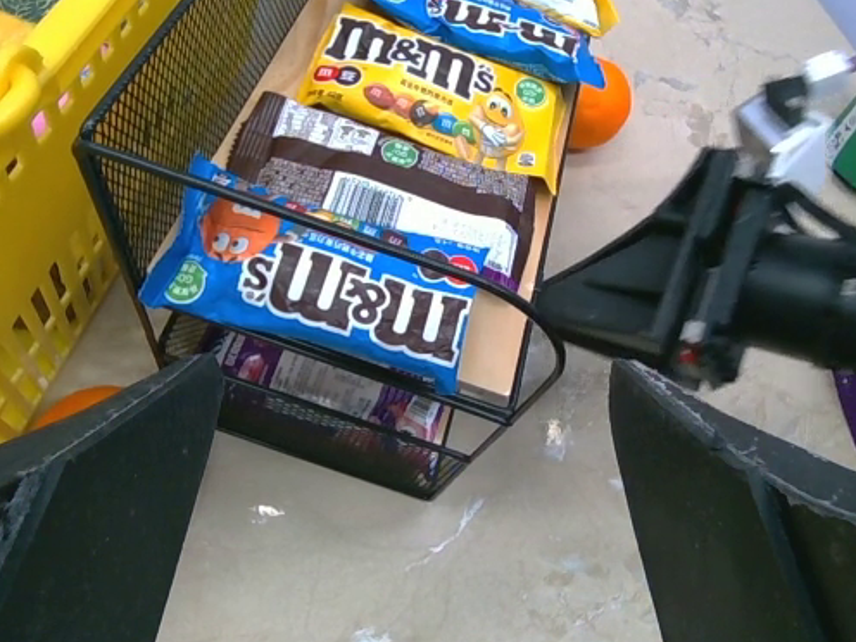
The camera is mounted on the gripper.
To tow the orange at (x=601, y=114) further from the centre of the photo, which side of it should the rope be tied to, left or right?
Right
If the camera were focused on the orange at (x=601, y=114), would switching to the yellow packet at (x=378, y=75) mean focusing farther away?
No
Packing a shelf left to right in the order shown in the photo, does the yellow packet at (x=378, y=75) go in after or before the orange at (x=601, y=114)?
Before
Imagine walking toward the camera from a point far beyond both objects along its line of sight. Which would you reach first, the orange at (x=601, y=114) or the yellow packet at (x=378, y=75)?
The orange
